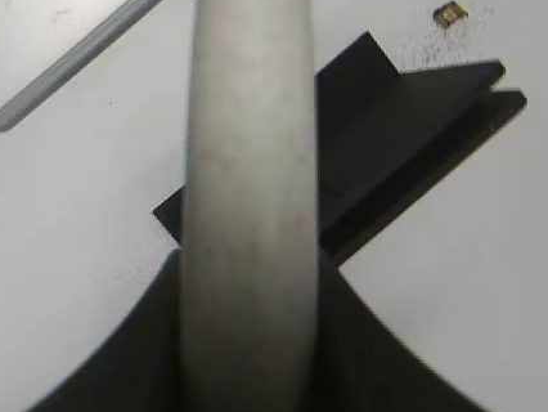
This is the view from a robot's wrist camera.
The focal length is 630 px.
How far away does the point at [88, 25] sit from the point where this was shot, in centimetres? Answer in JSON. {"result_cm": 32.6}
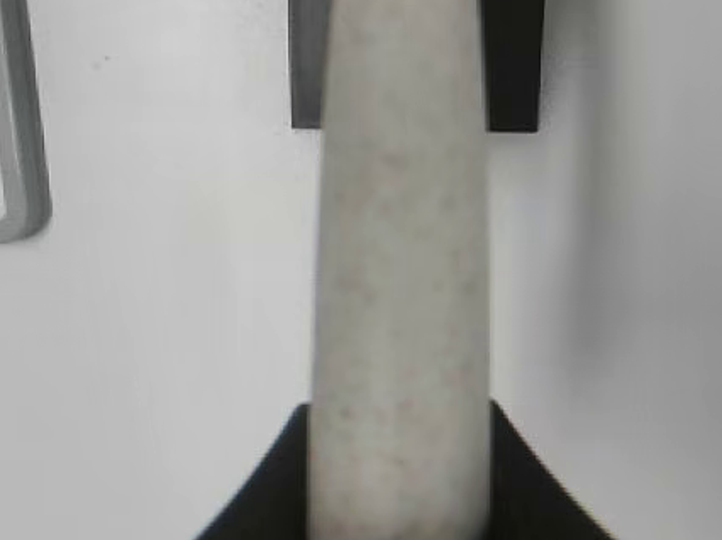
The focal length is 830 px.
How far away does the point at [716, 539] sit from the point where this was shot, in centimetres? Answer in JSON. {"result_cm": 29.6}
